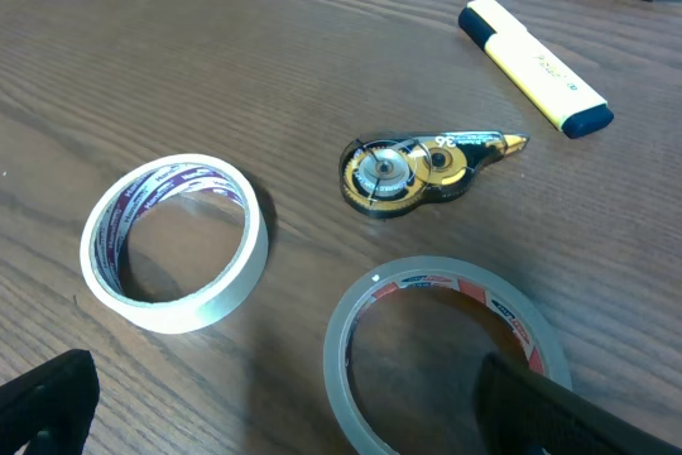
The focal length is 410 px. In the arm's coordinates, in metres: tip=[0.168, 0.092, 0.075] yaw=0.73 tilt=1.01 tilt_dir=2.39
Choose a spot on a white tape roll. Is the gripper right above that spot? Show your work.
White tape roll: pixel (176, 175)
Spot straight below the gripper: (308, 417)
Gap right in the image ≈ -0.070 m
Gap up in the image ≈ 0.121 m
Image right, in the arm's axes = (cos(yaw), sin(yaw)) = (cos(0.73), sin(0.73)) = (0.745, 0.667)
Image up, in the arm's axes = (-sin(yaw), cos(yaw)) = (-0.667, 0.745)
Move = gap right × image right + gap up × image up = -0.070 × (0.745, 0.667) + 0.121 × (-0.667, 0.745) = (-0.133, 0.043) m
New position = tip + move = (0.168, 0.092) + (-0.133, 0.043) = (0.035, 0.135) m
Length of the move = √((-0.133)² + 0.043²) = 0.140 m
Lined up (within 0.02 m)? 0.140 ≥ 0.02, so no
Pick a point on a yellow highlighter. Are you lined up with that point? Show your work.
Yellow highlighter: pixel (563, 96)
Spot straight below the gripper: (308, 417)
Gap right in the image ≈ 0.142 m
Gap up in the image ≈ 0.154 m
Image right, in the arm's axes = (cos(yaw), sin(yaw)) = (cos(0.73), sin(0.73)) = (0.745, 0.667)
Image up, in the arm's axes = (-sin(yaw), cos(yaw)) = (-0.667, 0.745)
Move = gap right × image right + gap up × image up = 0.142 × (0.745, 0.667) + 0.154 × (-0.667, 0.745) = (0.003, 0.209) m
New position = tip + move = (0.168, 0.092) + (0.003, 0.209) = (0.171, 0.301) m
Length of the move = √(0.003² + 0.209²) = 0.209 m
Lined up (within 0.02 m)? 0.209 ≥ 0.02, so no
